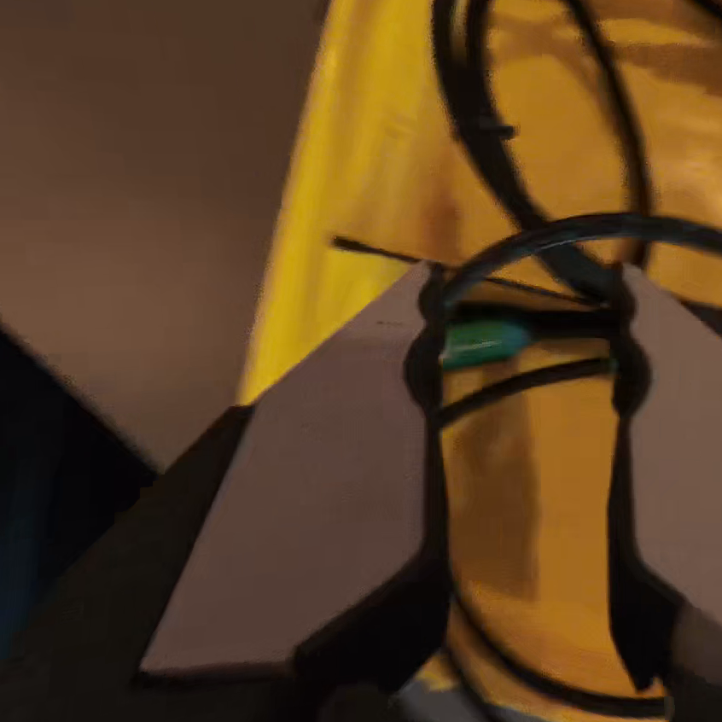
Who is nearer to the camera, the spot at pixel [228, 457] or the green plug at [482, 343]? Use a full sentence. Looking at the spot at pixel [228, 457] and the green plug at [482, 343], what sits nearer the lens is the spot at pixel [228, 457].
